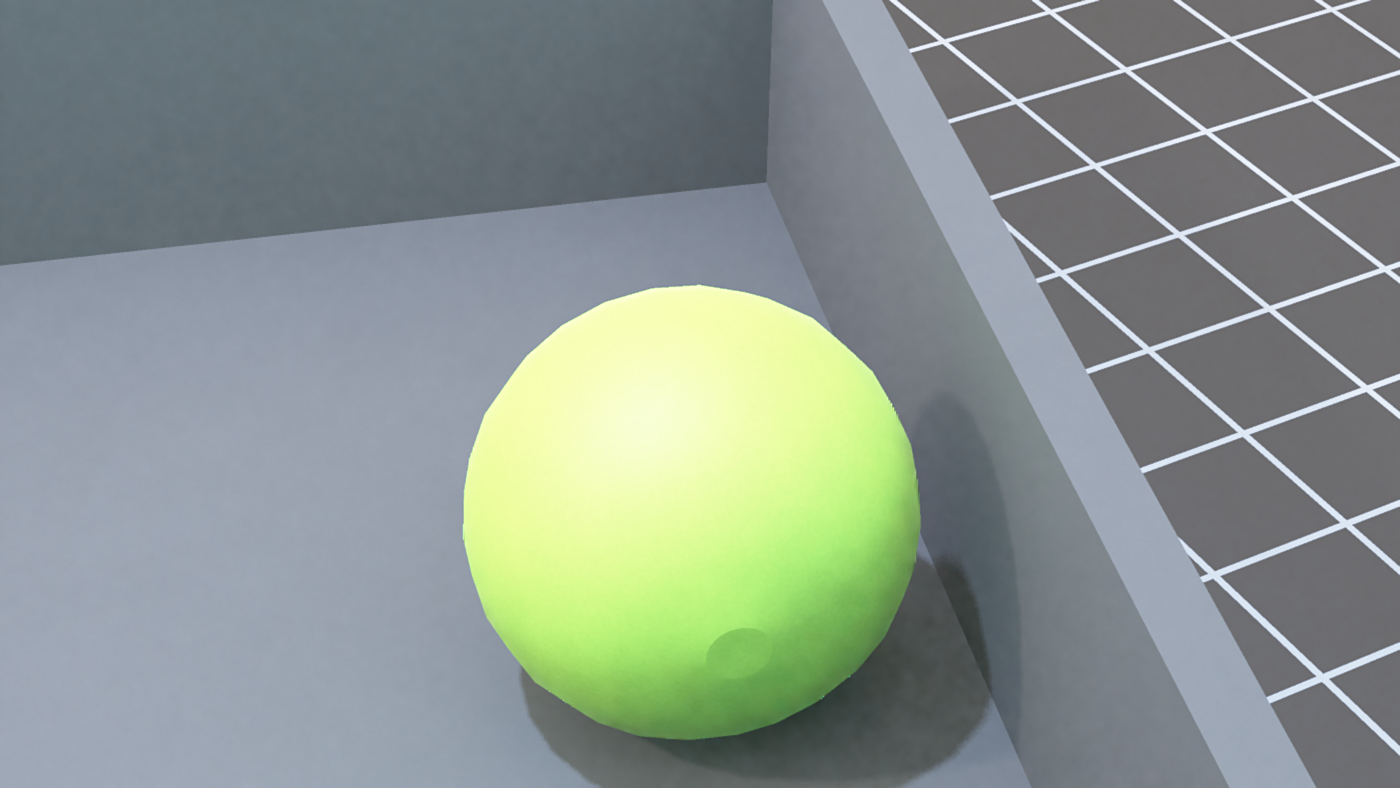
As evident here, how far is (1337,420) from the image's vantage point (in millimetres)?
589

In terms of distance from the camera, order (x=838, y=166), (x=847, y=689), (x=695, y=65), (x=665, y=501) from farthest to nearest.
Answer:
(x=695, y=65) → (x=838, y=166) → (x=847, y=689) → (x=665, y=501)

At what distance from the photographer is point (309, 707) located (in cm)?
51.0

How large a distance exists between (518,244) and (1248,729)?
0.888ft

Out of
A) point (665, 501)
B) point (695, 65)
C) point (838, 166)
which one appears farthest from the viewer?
point (695, 65)

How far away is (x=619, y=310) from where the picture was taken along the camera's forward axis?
0.478 meters

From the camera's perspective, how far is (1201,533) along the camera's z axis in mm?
558

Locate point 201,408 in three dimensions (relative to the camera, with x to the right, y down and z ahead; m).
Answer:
(-0.106, 0.003, 0.581)

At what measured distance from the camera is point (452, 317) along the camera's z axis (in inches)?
23.97

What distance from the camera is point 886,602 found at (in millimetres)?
477

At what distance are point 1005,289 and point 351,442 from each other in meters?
0.152

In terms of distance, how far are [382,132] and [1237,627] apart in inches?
8.81

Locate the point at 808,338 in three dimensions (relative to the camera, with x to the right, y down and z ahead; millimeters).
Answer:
(19, -10, 476)

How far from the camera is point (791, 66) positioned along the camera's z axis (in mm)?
614

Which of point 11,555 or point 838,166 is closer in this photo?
point 11,555

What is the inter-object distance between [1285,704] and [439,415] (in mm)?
185

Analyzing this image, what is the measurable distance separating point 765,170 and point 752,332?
0.187m

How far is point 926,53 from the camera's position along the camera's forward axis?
0.710m

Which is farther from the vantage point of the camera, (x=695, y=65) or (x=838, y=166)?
(x=695, y=65)

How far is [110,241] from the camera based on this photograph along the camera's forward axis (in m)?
0.625

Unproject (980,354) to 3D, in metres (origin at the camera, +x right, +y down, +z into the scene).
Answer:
(0.051, -0.007, 0.495)
